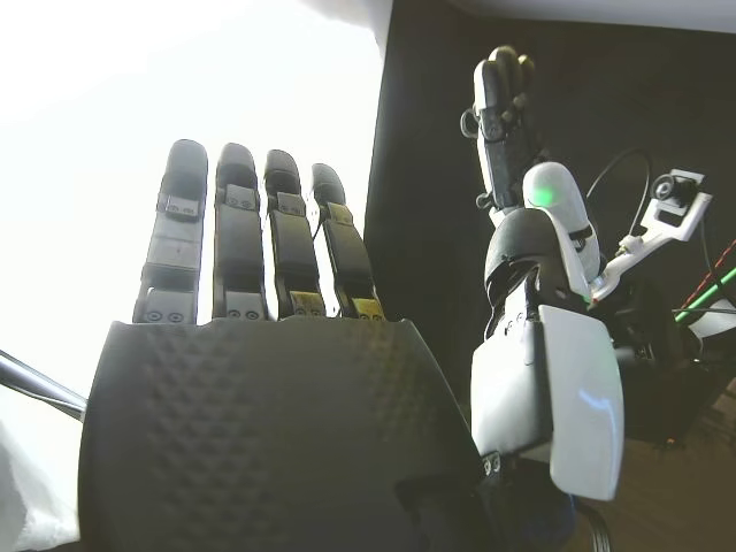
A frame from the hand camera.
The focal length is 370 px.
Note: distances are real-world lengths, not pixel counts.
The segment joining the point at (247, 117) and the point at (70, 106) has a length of 17.8 cm.
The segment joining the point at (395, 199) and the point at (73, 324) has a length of 49.9 cm.
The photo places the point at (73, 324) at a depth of 35.6 cm.
